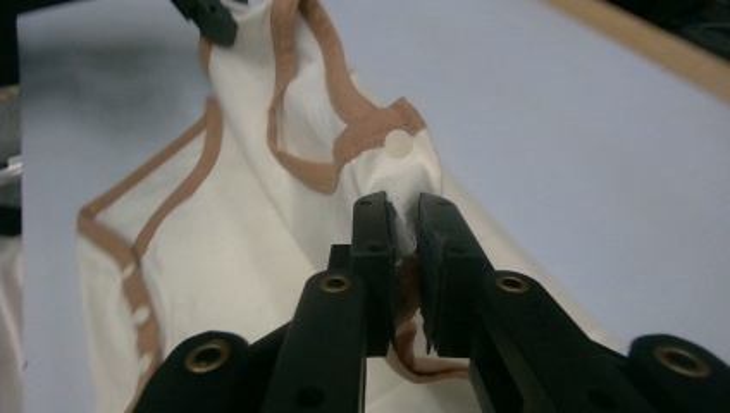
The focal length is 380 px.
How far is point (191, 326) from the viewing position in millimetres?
194

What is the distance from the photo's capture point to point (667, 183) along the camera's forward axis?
24.8 centimetres

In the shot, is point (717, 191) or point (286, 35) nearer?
point (286, 35)

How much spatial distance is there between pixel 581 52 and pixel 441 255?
0.357 meters

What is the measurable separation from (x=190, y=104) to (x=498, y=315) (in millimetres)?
309

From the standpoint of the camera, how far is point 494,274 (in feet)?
0.240

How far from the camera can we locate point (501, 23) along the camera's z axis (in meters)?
0.375

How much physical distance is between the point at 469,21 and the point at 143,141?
32.0 centimetres

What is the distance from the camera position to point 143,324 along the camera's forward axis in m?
0.193

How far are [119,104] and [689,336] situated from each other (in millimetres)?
413

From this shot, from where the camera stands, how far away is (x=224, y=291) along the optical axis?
20.6 centimetres

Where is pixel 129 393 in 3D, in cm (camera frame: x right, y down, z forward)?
(-11.0, 8.8, 17.4)

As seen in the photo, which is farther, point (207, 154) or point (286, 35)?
point (207, 154)

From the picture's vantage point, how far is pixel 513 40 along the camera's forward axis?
355 mm

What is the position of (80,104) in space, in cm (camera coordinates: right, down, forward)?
(-23.5, -8.4, 30.7)

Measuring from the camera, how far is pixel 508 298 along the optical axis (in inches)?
2.61

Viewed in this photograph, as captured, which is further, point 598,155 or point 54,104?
point 54,104

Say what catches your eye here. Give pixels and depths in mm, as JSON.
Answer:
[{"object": "fabric", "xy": [396, 184], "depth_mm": 112}]
